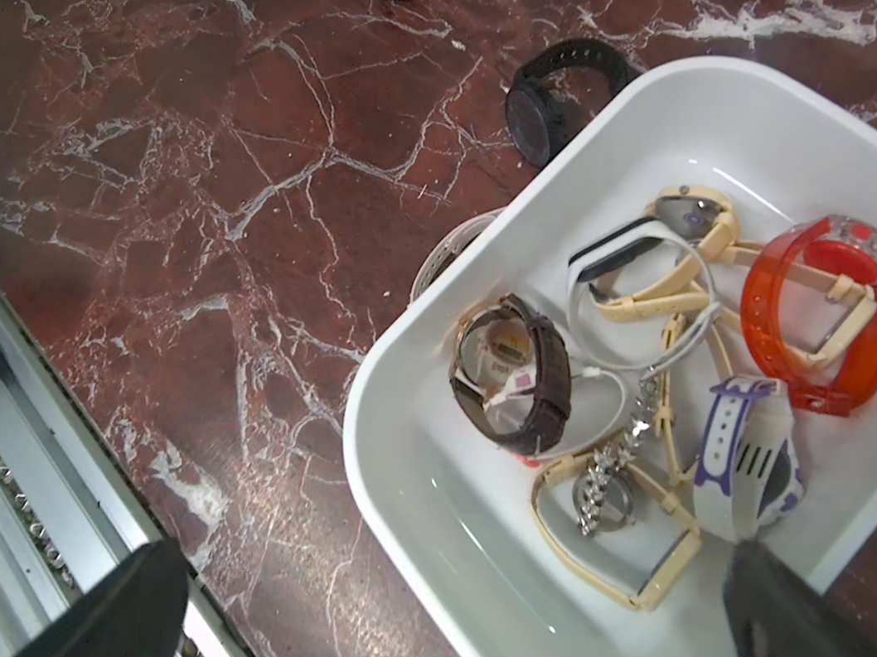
gripper line to the storage box at pixel column 524, row 630, vertical (wrist cam) ... down: 14.2 centimeters
gripper lateral delta to the storage box at pixel column 524, row 630 ... right: 3.1 centimeters
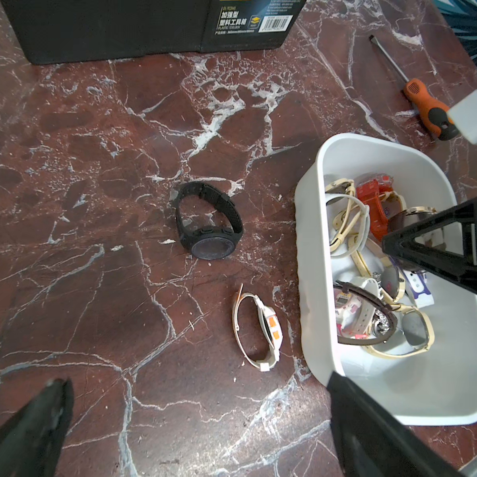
gripper lateral delta to the red watch at pixel column 374, row 202 ... right: 19.2 centimeters
